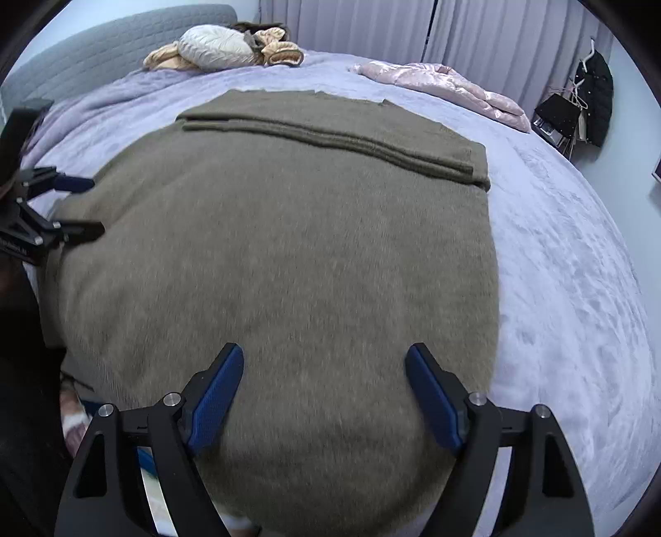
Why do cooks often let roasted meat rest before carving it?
Resting helps the meat hold on to its juices when it is cut.
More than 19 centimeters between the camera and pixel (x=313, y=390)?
No.
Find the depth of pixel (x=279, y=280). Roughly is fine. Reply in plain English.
The distance from the camera to pixel (x=279, y=280) is 13 centimeters.
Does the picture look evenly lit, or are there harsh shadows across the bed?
Fairly evenly lit, soft light
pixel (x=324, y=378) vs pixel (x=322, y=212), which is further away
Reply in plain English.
Comparing pixel (x=322, y=212) and pixel (x=324, y=378), the more distant object is pixel (x=322, y=212).
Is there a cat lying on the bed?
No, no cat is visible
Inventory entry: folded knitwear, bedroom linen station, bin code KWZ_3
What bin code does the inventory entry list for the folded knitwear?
KWZ_3
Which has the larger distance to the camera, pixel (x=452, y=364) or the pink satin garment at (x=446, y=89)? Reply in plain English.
When pixel (x=452, y=364) and the pink satin garment at (x=446, y=89) are compared by camera distance, the farther is the pink satin garment at (x=446, y=89).
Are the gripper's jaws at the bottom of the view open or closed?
The gripper is open, with its two jaws spread apart.
